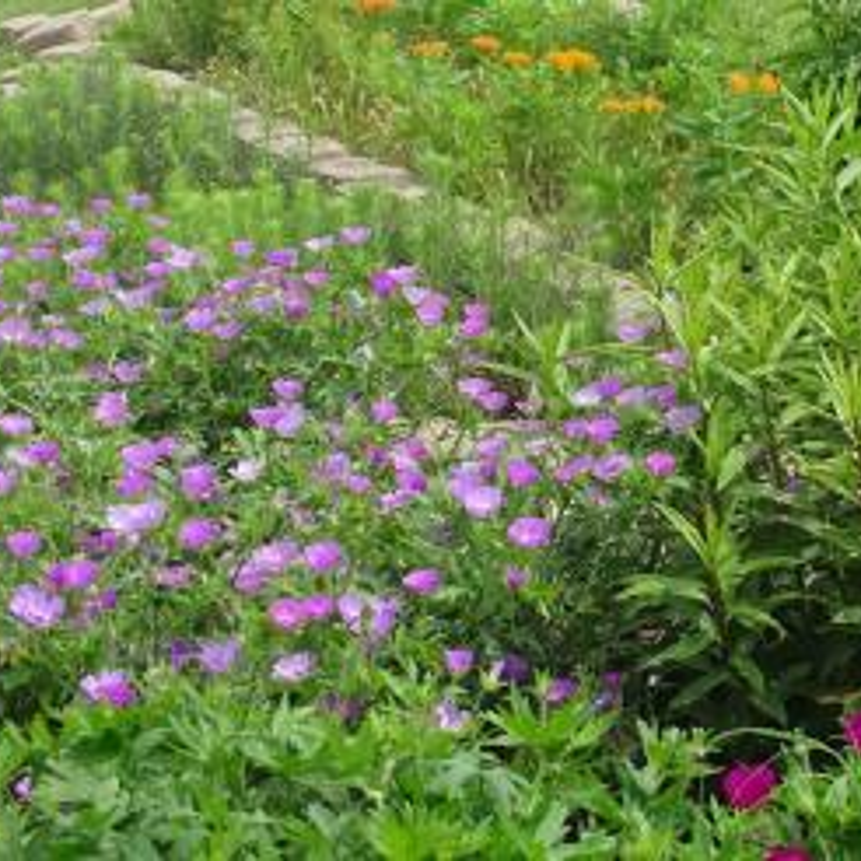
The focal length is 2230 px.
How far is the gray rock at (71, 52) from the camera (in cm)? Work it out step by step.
Endpoints: (33, 55), (100, 47)
True size ≈ 28.4 cm
Size in the image = √((100 - 33)² + (55 - 47)²) = 67 px
Depth = focal length · true size / size in the image = 2230 · 28.4 / 67 = 945.3 cm
